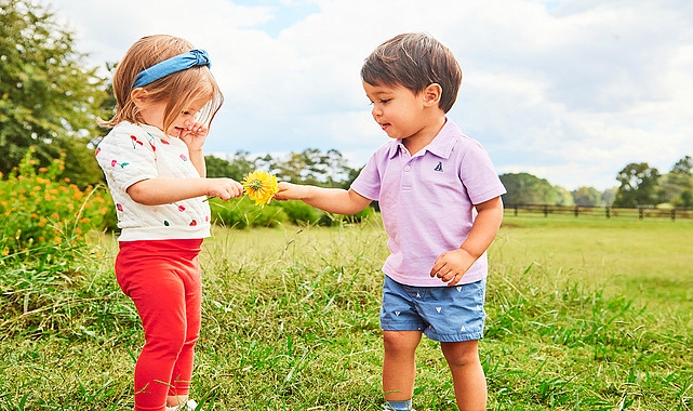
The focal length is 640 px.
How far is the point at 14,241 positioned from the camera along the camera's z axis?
5246mm

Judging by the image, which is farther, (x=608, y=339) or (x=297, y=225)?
(x=297, y=225)

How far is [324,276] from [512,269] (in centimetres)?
180

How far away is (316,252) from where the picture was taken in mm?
4777

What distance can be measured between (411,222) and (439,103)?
0.45 meters

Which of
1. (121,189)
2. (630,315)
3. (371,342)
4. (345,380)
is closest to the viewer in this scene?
(121,189)

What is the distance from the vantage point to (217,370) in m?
2.94

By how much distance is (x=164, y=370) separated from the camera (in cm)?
221

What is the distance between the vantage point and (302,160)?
5902 millimetres

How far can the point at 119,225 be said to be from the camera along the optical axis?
2260mm

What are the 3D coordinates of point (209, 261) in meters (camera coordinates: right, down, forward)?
(-0.95, 0.38, 4.39)

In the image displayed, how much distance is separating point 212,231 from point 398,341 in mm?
2573

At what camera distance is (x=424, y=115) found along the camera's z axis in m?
2.32

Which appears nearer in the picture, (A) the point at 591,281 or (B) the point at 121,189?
(B) the point at 121,189

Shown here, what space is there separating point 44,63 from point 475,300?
17.4 meters

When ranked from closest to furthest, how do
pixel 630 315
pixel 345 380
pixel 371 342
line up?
pixel 345 380 → pixel 371 342 → pixel 630 315

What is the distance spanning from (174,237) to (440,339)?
1024 millimetres

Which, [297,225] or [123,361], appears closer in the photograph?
[123,361]

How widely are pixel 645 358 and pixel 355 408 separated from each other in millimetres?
2135

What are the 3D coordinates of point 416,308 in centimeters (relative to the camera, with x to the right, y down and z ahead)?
(26, 39, 240)

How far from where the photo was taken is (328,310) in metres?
3.87

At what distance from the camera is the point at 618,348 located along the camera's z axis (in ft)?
13.1

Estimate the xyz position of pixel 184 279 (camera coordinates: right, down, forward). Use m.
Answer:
(-0.58, 0.27, 2.28)
